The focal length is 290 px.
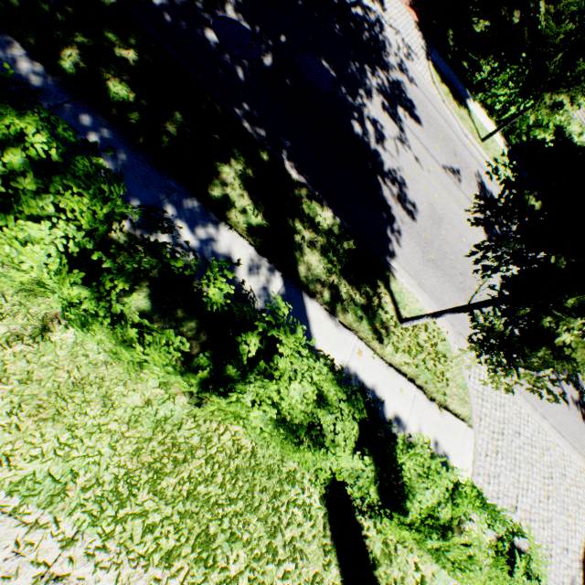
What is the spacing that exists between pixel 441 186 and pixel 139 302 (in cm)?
930

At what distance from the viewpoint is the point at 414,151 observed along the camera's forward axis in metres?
9.04

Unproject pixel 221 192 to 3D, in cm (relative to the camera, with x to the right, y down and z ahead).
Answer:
(-119, -168, 491)

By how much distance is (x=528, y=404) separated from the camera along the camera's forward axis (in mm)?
7980

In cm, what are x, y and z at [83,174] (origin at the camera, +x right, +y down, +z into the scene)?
(-183, -104, 256)

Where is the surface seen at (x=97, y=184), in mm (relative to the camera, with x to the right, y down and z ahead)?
(-1776, -986, 2662)

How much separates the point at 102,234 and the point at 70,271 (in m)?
0.93

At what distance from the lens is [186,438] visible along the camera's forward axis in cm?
364

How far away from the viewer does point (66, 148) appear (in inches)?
103

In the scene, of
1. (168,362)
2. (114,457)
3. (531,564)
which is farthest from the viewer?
(531,564)

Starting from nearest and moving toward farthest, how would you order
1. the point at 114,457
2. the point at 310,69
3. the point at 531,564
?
1. the point at 114,457
2. the point at 531,564
3. the point at 310,69

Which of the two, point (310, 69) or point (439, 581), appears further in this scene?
point (310, 69)

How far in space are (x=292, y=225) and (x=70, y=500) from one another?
15.7 feet

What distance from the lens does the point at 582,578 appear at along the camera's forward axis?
692 cm

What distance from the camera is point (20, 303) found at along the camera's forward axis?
3199 mm

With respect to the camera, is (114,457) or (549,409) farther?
(549,409)

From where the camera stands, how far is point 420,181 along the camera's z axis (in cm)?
866

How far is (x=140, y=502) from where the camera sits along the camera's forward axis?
3275 millimetres

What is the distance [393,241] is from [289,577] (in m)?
6.46

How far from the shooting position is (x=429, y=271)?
7504 mm

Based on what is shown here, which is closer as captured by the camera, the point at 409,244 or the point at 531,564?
the point at 531,564

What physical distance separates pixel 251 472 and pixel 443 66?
53.8 ft

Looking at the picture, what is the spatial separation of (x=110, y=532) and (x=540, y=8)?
20.7 m
